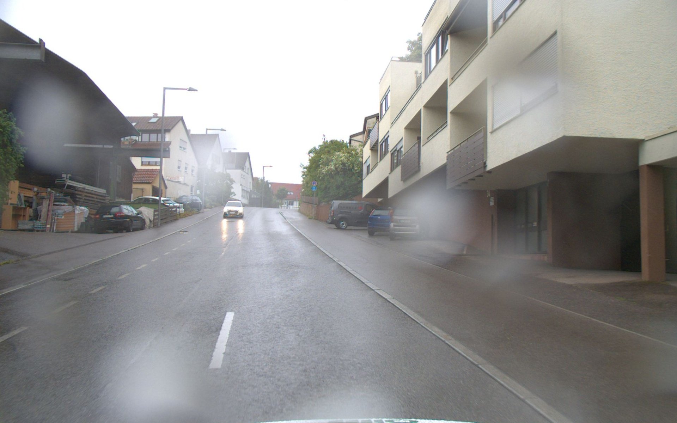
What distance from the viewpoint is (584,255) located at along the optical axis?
16076mm

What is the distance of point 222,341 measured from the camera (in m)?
6.73

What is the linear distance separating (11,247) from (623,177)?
17682 millimetres

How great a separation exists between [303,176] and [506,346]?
51.4 m

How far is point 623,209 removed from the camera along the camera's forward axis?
1620 cm

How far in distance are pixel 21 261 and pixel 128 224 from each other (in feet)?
47.9

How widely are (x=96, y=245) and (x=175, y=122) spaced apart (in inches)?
2231

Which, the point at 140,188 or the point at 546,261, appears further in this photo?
the point at 140,188

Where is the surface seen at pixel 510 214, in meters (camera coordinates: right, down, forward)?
(5.98, 0.21, 20.49)

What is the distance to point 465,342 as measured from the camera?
669 centimetres

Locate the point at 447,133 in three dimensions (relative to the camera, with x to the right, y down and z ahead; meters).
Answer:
(3.83, -2.64, 21.03)

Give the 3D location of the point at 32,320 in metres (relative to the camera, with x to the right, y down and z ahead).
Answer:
(-4.34, 1.49, 7.94)

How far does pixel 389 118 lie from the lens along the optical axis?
34414mm

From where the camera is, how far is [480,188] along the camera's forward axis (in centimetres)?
2008

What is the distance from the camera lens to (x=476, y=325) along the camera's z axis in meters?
7.54

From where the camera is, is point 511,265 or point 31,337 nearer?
point 31,337

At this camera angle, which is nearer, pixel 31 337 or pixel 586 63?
pixel 31 337

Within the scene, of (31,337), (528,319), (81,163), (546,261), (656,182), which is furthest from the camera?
(81,163)

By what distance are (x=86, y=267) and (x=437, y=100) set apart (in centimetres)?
1520

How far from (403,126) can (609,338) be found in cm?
2349

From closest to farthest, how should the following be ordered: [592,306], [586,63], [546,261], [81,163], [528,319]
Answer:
[528,319] < [592,306] < [586,63] < [546,261] < [81,163]

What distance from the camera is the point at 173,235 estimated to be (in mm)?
28859

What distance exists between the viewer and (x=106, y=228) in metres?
28.7
